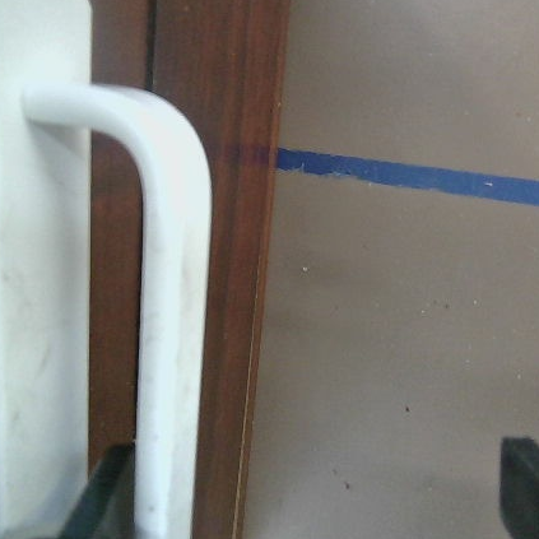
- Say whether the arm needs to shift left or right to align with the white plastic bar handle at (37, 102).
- left
